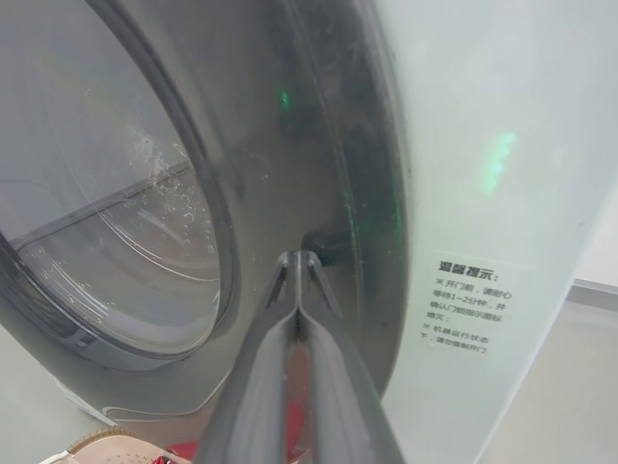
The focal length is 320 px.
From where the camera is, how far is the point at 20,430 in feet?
1.55

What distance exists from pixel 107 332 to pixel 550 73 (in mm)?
338

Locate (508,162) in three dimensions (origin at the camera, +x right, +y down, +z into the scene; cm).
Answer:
(6.9, -2.4, 11.4)

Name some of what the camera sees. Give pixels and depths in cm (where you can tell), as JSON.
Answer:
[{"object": "washing machine door", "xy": [66, 193]}, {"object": "basket", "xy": [105, 444], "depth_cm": 34.6}]

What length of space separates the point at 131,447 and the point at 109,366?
0.18m

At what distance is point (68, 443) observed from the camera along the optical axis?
1.513 ft

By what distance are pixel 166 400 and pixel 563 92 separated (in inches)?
11.38

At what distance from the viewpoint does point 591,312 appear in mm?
745

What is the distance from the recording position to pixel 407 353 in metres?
0.17

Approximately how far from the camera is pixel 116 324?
27.1cm

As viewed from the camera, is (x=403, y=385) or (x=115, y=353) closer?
(x=403, y=385)

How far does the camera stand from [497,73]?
0.344 feet

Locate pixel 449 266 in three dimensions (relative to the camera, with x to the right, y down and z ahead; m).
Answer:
(0.060, 0.015, 0.138)

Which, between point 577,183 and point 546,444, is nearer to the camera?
point 577,183

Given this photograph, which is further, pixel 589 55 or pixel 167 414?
pixel 167 414

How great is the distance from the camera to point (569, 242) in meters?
0.12

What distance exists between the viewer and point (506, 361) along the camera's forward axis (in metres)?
0.15

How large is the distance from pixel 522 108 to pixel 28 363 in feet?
2.94
